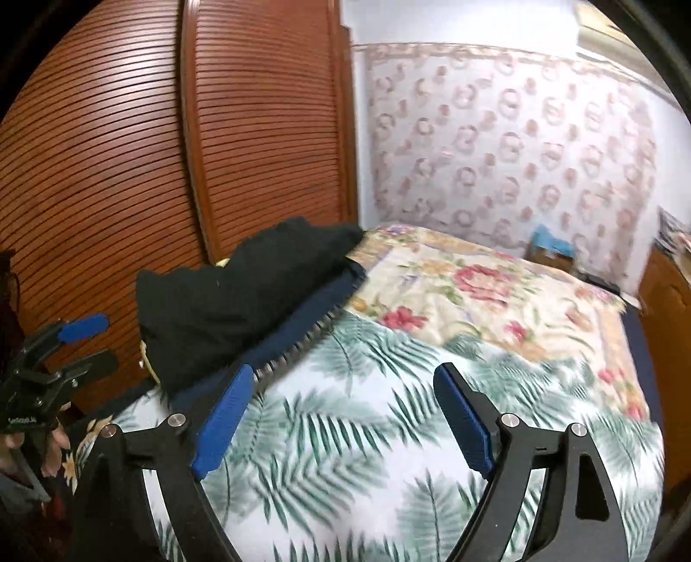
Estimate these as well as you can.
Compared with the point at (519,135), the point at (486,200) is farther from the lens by 0.34 meters.
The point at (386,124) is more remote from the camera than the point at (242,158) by 0.96 meters.
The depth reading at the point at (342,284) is 0.29 meters.
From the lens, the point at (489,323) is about 0.72 meters away.
